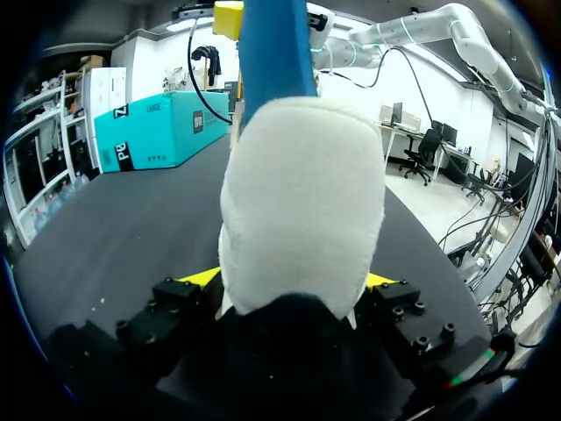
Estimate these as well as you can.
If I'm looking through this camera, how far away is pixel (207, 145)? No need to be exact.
47 centimeters.
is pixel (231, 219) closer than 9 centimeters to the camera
Yes.
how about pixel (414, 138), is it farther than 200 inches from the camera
No.
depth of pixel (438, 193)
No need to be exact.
219 centimeters.
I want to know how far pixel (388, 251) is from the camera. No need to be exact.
16 centimeters.
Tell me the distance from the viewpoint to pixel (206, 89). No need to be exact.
207 centimeters.
